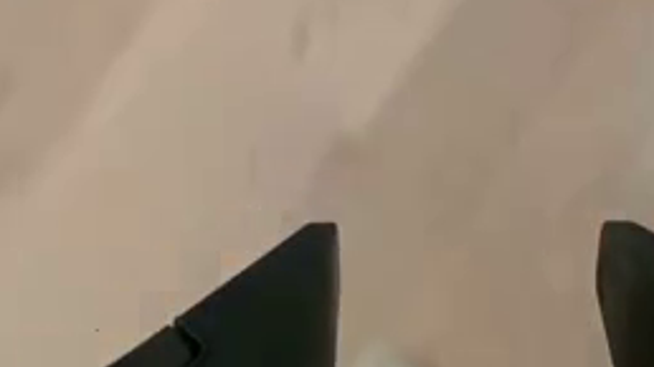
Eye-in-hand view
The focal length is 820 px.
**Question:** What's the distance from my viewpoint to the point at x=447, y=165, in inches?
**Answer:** About 11.4in from the camera.

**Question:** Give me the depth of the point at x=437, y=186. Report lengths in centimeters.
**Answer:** That's 29.1cm.

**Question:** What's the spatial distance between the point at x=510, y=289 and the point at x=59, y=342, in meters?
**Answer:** Looks like 0.165m.

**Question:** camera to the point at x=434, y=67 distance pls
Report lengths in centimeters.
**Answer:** Roughly 28.9cm.

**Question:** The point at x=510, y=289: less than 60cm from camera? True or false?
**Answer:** true

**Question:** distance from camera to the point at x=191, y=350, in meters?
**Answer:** About 0.073m.

